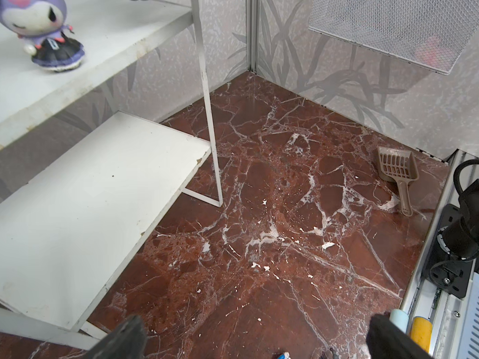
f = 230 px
Pushing the purple-bowed black-and-white plastic figurine at (31,14) from its right side in the image, would it travel toward the edge or the middle of the photo? Return JSON. Answer: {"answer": "the edge"}
If the camera turned away from the purple-bowed black-and-white plastic figurine at (31,14) by mistake, from which edge of the view would the purple-bowed black-and-white plastic figurine at (31,14) leave, right or left? Return JSON. Answer: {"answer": "left"}
